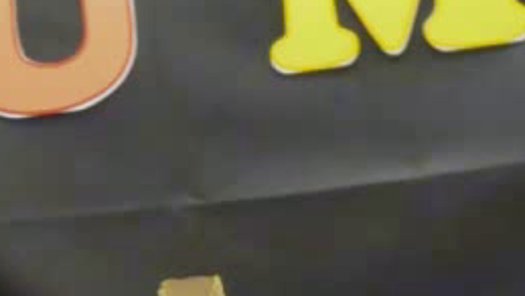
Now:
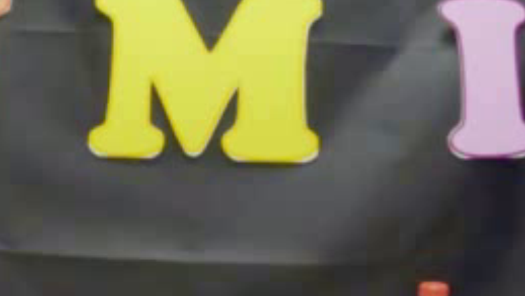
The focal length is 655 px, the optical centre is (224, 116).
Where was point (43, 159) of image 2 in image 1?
[223, 89]
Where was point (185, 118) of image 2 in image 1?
[377, 12]
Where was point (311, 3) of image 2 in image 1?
out of view
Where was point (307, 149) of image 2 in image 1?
[521, 24]
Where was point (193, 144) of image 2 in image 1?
[393, 41]
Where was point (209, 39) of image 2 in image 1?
out of view
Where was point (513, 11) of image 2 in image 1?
out of view
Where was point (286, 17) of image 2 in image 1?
out of view
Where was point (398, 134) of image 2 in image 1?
out of view
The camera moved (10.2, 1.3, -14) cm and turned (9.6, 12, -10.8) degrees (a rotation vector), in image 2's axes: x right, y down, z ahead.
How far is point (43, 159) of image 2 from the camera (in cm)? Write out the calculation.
Match in image 1: (223, 89)
Lens distortion: too large to triangulate
Depth ≈ 97.5 cm
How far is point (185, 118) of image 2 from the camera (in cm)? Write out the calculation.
Match in image 1: (377, 12)
Lens distortion: too large to triangulate
Depth ≈ 100.3 cm
